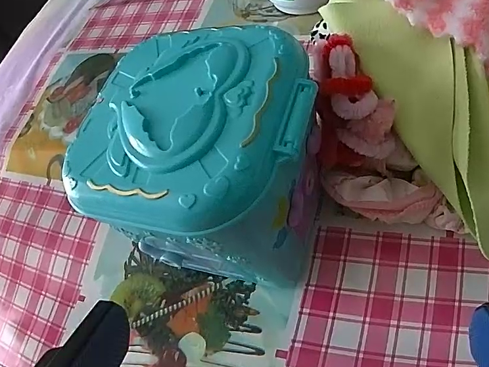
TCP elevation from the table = 4 cm
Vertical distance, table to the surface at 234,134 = 8 cm
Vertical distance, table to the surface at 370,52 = 6 cm
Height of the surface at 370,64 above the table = 5 cm
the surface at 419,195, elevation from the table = 2 cm
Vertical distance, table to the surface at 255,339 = 0 cm
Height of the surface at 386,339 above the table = 0 cm
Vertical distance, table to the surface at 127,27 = 2 cm
